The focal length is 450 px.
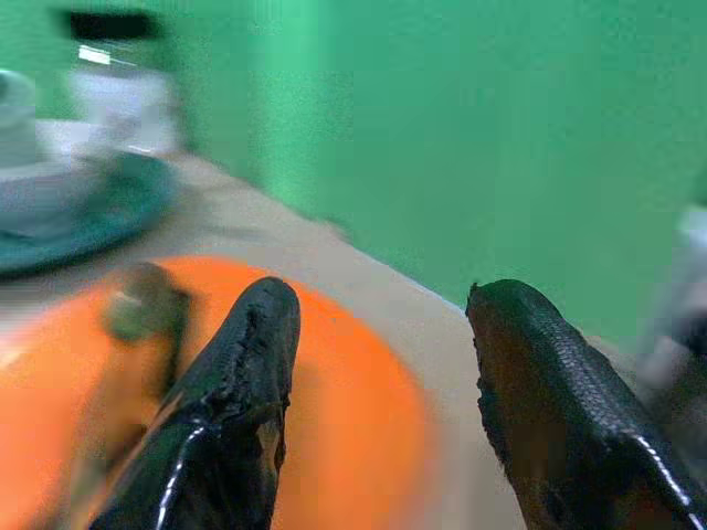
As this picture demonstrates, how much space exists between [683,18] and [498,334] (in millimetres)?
153

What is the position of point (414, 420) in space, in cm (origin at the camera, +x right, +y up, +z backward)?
(2.8, -7.2, -20.1)

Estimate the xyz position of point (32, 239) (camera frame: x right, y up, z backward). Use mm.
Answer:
(-246, 16, -340)

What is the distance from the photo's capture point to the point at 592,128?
0.628ft

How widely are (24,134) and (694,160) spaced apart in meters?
0.417

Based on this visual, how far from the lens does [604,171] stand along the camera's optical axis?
0.193 meters

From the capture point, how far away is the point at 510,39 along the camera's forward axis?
0.207 metres

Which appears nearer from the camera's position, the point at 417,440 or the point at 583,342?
the point at 583,342

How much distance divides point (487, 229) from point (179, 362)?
7.18 inches

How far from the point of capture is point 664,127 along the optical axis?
0.172m

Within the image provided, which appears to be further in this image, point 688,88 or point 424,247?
point 424,247

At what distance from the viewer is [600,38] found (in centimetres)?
17.9

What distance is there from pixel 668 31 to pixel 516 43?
61 millimetres

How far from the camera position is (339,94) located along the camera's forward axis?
0.306 m

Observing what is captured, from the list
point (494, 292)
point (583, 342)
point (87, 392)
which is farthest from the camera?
point (87, 392)

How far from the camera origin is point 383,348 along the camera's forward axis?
238mm

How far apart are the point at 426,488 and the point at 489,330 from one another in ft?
0.389

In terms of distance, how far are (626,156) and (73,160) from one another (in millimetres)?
337

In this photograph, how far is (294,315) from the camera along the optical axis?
0.097 metres

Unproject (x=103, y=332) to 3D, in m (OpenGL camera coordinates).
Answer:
(-0.141, -0.041, -0.251)

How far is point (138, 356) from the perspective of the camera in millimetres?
239

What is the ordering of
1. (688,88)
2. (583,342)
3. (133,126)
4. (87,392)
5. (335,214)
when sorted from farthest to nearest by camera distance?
(133,126) → (335,214) → (87,392) → (688,88) → (583,342)

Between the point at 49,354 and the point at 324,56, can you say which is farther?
the point at 324,56
